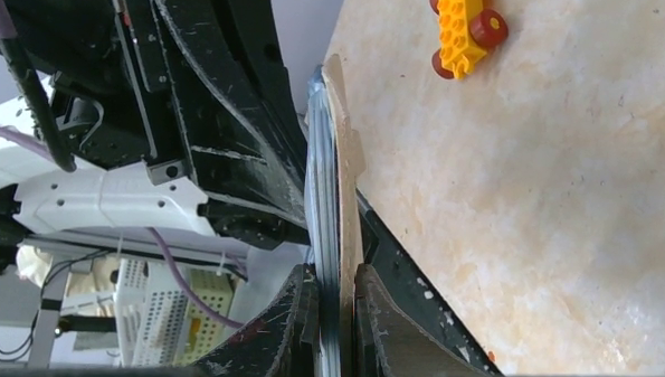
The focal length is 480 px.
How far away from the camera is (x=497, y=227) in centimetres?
33.1

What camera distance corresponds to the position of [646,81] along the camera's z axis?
25.2cm

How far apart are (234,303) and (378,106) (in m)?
0.54

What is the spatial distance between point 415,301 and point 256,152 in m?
0.24

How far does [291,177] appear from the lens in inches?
7.53

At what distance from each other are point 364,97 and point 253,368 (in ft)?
1.73

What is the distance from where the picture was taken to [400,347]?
3.20 inches

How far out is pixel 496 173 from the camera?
344 millimetres

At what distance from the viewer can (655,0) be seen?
256 millimetres

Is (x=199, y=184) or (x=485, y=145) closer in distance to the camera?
(x=199, y=184)

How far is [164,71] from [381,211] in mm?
305

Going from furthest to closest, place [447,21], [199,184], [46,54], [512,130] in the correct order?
[447,21] → [512,130] → [46,54] → [199,184]

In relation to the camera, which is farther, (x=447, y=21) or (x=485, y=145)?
(x=447, y=21)

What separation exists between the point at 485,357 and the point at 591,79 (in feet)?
0.62

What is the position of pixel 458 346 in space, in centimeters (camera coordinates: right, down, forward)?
(9.1, 11.4, 34.1)

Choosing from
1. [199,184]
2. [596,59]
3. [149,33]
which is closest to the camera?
[149,33]

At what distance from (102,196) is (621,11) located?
0.46m

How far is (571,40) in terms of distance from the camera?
0.30 metres

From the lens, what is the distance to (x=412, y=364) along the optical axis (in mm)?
73

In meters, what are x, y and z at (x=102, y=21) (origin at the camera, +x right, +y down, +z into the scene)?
(-0.123, -0.089, 0.264)

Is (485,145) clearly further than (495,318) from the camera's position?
Yes

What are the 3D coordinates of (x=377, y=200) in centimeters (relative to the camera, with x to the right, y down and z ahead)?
(4.7, 1.3, 49.9)

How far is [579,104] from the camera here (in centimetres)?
28.9
